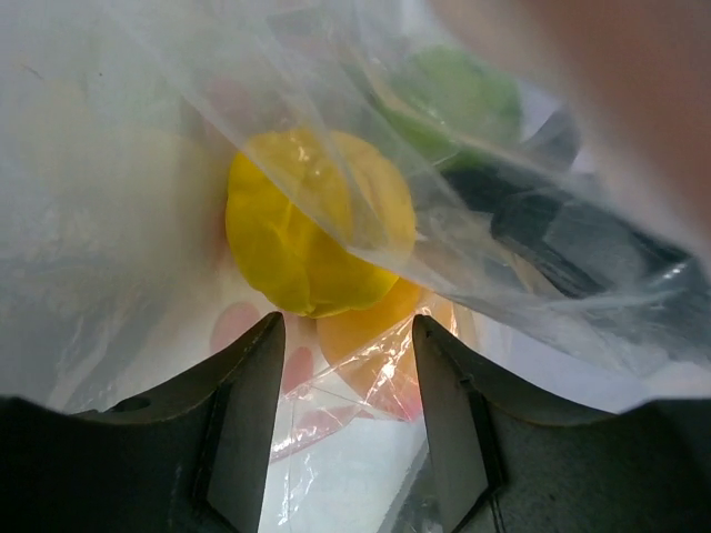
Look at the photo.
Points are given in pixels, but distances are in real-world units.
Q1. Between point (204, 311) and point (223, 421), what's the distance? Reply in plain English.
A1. My estimate is 7.9 centimetres.

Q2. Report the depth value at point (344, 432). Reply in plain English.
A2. The camera is 28.5 centimetres from point (344, 432).

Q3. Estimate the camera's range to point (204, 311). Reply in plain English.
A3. Depth: 15.2 centimetres.

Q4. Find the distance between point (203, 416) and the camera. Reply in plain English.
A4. That's 7.1 centimetres.

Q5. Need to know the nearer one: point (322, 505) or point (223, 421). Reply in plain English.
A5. Point (223, 421) is in front.

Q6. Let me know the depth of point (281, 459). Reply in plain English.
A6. Approximately 21.6 centimetres.

